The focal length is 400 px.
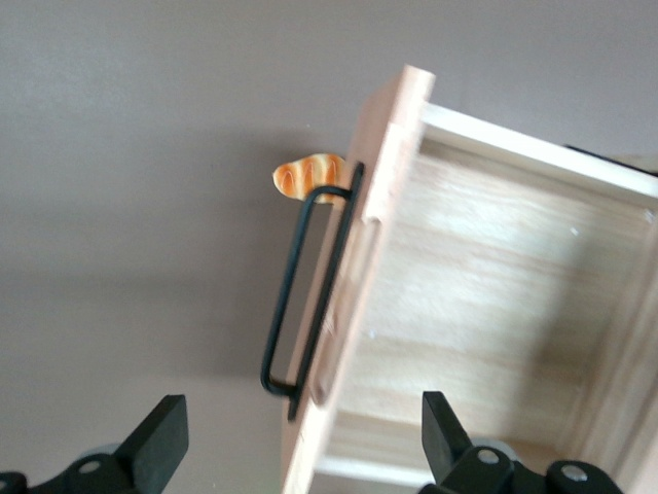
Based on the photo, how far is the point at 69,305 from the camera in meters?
0.53

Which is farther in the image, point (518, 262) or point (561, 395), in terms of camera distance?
point (561, 395)

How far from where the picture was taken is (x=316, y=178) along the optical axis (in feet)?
1.63

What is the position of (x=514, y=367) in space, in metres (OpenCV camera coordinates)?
(0.178, 0.112, 0.388)

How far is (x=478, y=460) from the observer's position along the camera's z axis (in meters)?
0.10

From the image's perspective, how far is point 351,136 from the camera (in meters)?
0.53

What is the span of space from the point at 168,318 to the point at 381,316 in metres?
0.33

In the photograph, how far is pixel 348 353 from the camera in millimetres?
265

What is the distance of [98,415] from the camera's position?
1.878 feet

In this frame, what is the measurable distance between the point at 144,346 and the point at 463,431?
0.54m

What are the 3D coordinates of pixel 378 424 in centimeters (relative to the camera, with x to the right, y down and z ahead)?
(4.5, 16.5, 38.2)

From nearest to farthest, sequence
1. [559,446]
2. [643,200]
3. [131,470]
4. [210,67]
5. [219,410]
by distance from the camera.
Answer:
1. [131,470]
2. [643,200]
3. [559,446]
4. [210,67]
5. [219,410]

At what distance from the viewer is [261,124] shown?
50.8cm

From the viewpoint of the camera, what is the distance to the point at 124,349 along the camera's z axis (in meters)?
0.56

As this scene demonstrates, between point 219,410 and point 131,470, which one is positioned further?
point 219,410

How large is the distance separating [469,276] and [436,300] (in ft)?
0.12

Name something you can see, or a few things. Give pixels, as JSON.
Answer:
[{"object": "handle", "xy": [304, 283]}]

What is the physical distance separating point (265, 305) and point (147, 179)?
0.23 m
